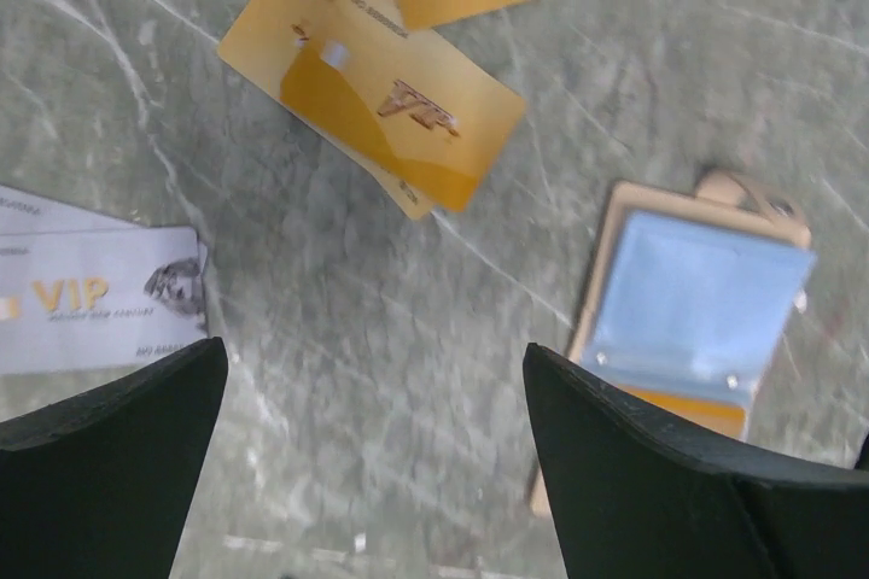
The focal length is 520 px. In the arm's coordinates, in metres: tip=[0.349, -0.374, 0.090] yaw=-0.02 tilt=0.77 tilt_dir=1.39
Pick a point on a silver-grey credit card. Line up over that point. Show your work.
Silver-grey credit card: at (85, 300)
Where the gripper would land: (354, 311)
Gap right in the image ≈ -0.105 m
Gap up in the image ≈ 0.006 m
Image right, in the arm's axes = (cos(yaw), sin(yaw)) = (cos(-0.02), sin(-0.02)) = (1.000, -0.020)
Image up, in the arm's axes = (-sin(yaw), cos(yaw)) = (0.020, 1.000)
Move = gap right × image right + gap up × image up = -0.105 × (1.000, -0.020) + 0.006 × (0.020, 1.000) = (-0.105, 0.008) m
Target = tip + move = (0.349, -0.374) + (-0.105, 0.008) = (0.244, -0.366) m
Distance to move = √((-0.105)² + 0.008²) = 0.105 m
Lined up already (within 0.02 m)? 0.105 ≥ 0.02, so no
